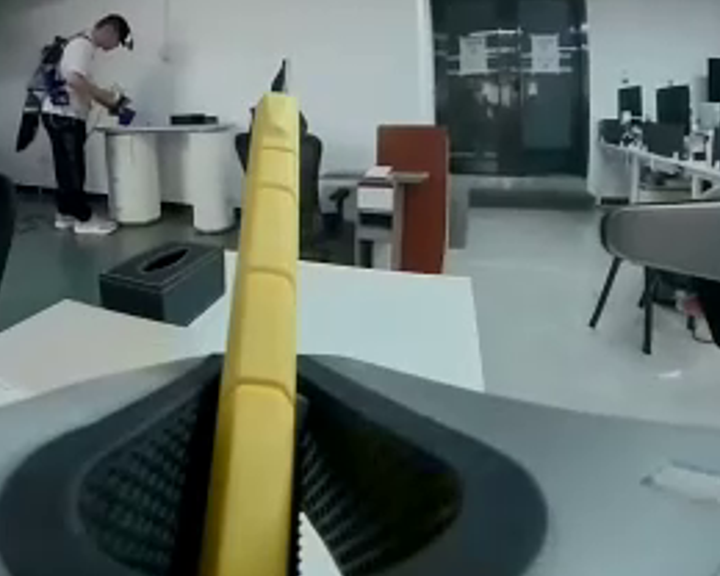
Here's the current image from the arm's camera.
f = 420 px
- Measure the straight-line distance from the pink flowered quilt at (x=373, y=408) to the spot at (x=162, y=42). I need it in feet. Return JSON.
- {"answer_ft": null}
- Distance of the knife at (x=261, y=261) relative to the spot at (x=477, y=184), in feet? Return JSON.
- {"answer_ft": 17.3}
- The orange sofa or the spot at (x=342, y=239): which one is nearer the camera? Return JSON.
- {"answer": null}
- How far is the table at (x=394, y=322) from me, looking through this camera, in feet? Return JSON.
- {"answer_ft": 2.4}
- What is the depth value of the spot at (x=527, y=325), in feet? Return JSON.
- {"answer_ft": 7.8}
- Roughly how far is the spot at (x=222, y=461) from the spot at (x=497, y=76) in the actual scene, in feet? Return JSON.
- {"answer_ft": 17.3}
